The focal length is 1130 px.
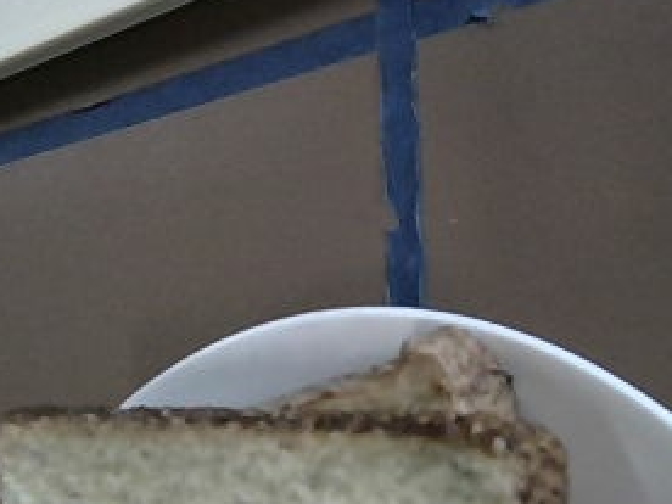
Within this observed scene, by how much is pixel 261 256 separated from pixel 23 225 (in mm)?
88

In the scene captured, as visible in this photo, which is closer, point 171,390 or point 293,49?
point 171,390

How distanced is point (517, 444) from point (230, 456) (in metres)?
0.044

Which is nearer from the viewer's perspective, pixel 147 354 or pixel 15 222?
pixel 147 354

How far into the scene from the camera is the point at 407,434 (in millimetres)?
145

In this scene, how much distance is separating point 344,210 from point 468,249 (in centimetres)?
3.4

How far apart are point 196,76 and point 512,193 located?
0.322 feet

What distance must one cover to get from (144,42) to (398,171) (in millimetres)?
93

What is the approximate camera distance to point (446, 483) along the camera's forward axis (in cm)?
14.1

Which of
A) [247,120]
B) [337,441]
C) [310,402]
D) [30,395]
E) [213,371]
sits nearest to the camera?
[337,441]

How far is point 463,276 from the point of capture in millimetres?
232

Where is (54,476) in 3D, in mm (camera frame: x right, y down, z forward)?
(-45, 36, 181)

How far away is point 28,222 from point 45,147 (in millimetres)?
22

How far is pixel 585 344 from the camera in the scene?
0.214m

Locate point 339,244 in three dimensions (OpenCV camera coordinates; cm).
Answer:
(0.1, -0.2, 25.2)

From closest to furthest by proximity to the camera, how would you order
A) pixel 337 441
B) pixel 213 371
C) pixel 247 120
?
pixel 337 441
pixel 213 371
pixel 247 120

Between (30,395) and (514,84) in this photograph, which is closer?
(514,84)

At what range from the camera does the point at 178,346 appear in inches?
10.74

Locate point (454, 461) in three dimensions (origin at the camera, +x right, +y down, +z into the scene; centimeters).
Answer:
(1.5, 2.6, 14.0)

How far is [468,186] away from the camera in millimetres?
236

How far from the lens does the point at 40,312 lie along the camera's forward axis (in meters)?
0.305

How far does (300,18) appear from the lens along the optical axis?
0.892 ft

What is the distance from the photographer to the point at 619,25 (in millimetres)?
223
